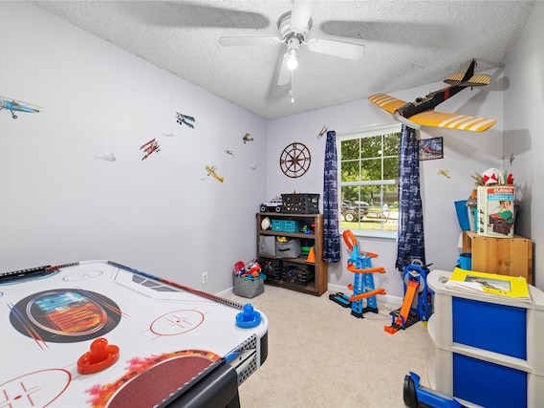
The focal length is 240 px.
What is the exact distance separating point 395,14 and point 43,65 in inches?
97.5

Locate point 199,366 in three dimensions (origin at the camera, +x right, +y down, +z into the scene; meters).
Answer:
(-0.19, 0.43, 0.62)

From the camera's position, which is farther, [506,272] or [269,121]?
[269,121]

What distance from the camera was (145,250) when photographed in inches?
87.7

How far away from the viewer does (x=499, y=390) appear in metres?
1.24

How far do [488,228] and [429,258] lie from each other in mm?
1137

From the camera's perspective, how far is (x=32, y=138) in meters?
1.60

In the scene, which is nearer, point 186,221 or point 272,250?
point 186,221

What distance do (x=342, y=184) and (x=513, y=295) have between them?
87.8 inches

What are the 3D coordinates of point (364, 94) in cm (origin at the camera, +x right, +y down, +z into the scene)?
(112, -133, 282)

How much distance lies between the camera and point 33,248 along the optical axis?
5.28 ft

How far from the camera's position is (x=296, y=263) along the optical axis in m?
3.27

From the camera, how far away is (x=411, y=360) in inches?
69.5

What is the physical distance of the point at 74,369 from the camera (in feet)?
2.07

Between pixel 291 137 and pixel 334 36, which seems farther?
pixel 291 137

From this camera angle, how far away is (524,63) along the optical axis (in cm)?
173

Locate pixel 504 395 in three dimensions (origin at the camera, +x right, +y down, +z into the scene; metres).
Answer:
(1.24, 1.02, 1.23)

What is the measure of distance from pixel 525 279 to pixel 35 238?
3.11m

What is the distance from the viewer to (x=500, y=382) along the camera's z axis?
1.24 metres

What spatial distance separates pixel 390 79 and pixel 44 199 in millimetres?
3225

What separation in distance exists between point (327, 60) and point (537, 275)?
7.37ft

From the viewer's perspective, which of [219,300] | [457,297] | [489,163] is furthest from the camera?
[489,163]

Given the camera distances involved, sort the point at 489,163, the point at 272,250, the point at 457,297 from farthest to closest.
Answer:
the point at 272,250
the point at 489,163
the point at 457,297
